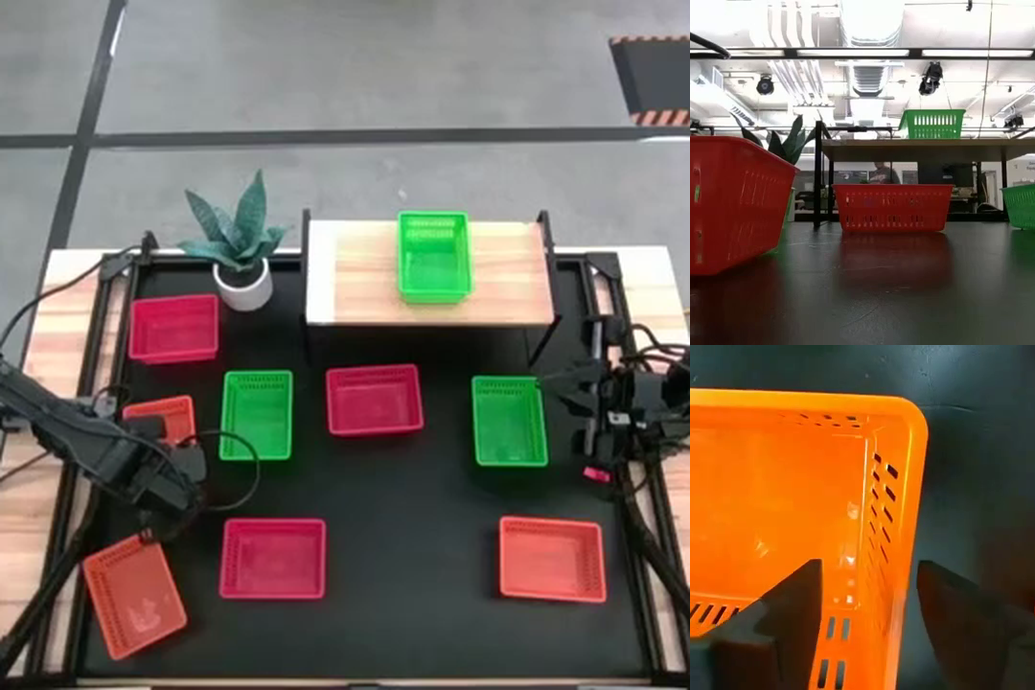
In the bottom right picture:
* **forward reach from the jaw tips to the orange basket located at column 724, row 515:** 5 centimetres
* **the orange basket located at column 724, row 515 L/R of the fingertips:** left
